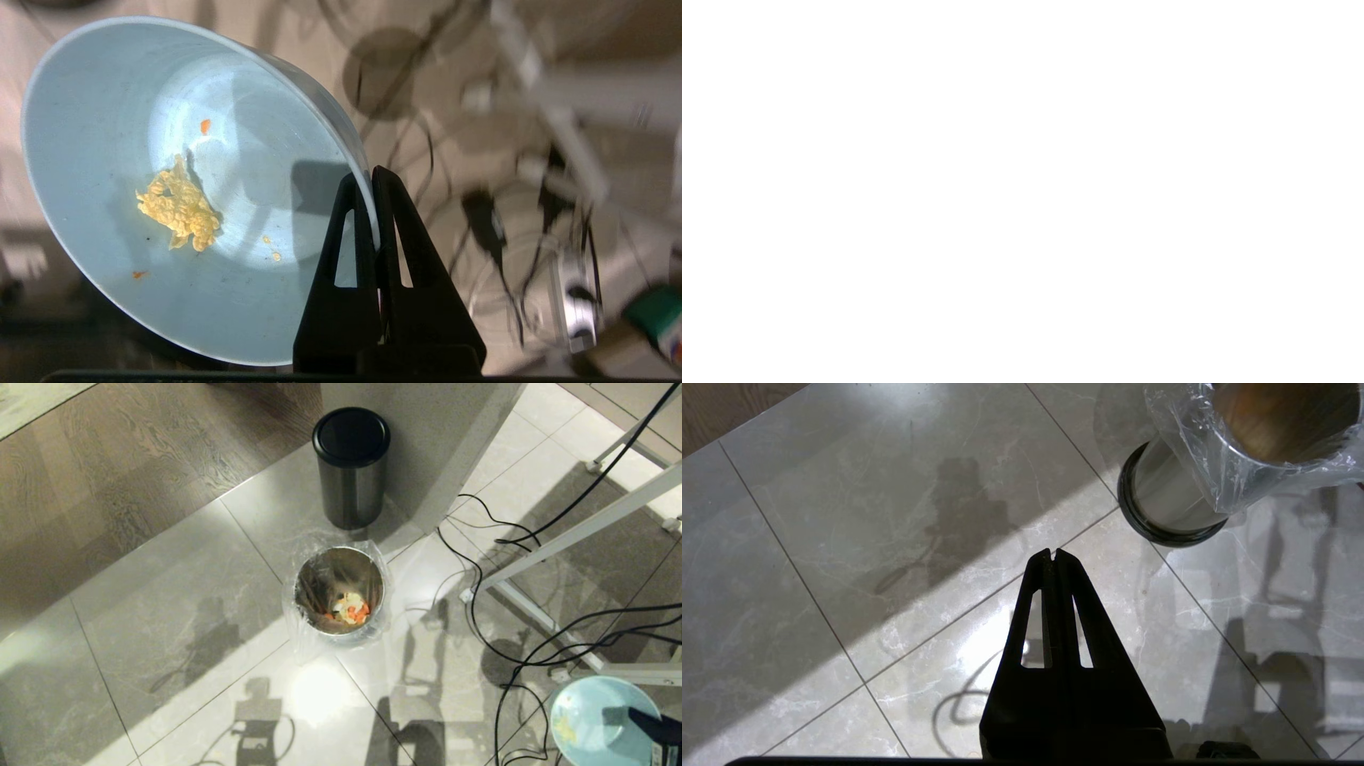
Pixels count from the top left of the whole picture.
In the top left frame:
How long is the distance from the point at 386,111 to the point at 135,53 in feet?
1.58

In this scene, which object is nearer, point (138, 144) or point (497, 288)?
point (138, 144)

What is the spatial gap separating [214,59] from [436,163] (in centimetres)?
50.7

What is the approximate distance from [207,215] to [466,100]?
511 mm

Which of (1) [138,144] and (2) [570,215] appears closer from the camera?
(1) [138,144]

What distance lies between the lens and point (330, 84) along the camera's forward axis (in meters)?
0.54

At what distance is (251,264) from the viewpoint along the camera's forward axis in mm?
161

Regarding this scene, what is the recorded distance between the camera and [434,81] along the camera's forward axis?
551mm

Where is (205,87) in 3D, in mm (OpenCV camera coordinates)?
(-53, -41, 132)

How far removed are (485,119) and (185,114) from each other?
0.54 m

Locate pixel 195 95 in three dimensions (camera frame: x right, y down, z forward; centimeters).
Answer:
(-5.8, -3.9, 13.4)

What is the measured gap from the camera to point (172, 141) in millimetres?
144

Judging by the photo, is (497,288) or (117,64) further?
(497,288)

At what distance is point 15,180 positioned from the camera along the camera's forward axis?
0.56 meters

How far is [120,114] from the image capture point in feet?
0.42

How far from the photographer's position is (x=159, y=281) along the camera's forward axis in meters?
0.14

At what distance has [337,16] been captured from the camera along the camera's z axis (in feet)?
1.70

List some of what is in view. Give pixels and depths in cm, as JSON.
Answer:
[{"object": "dish", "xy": [107, 133], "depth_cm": 13.0}]
